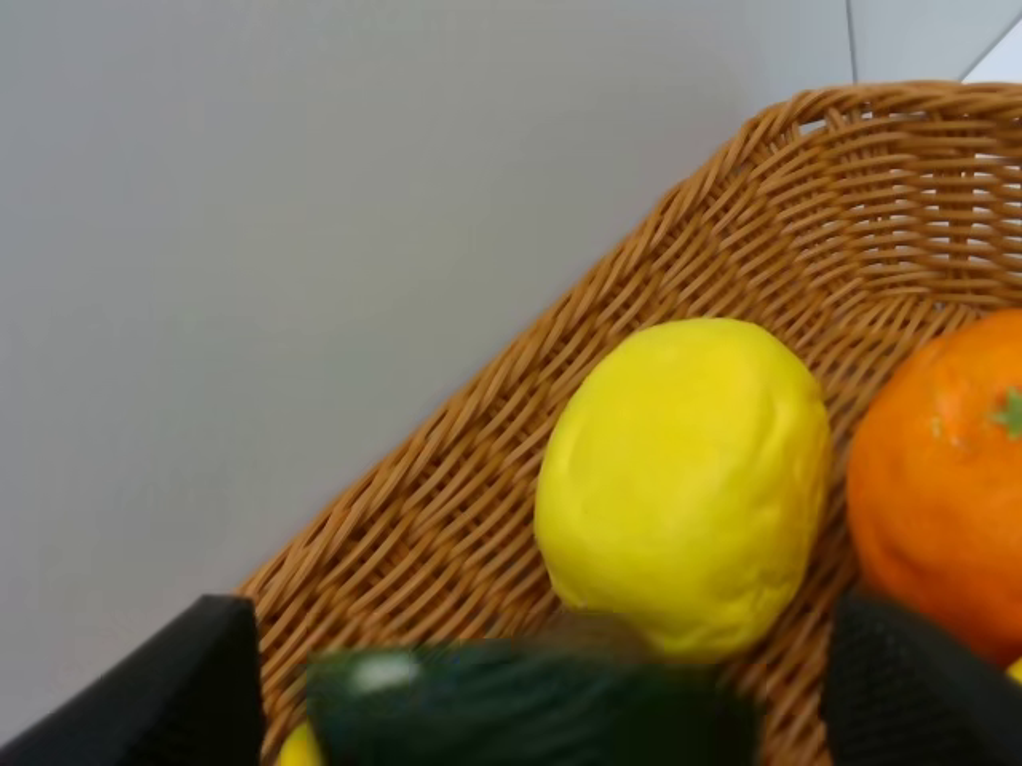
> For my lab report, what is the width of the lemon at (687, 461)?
6.0 cm
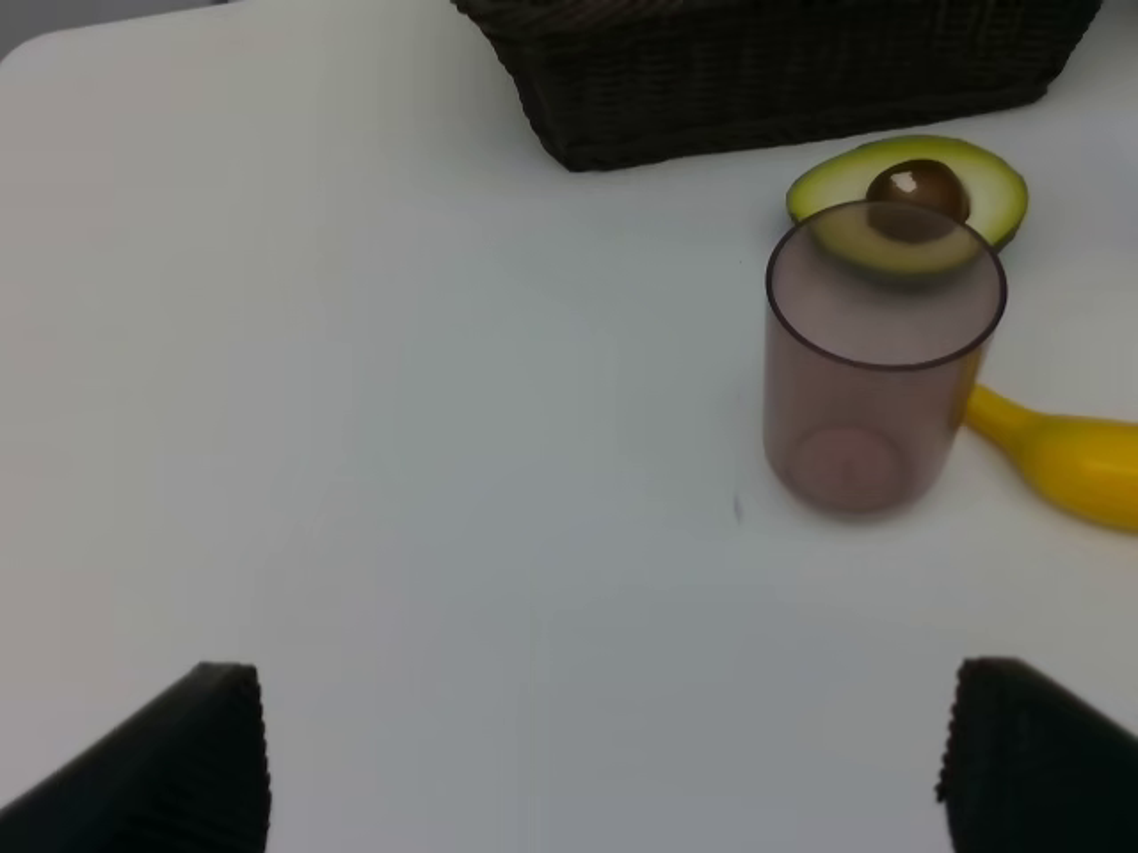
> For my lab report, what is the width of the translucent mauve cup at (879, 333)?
6.0 cm
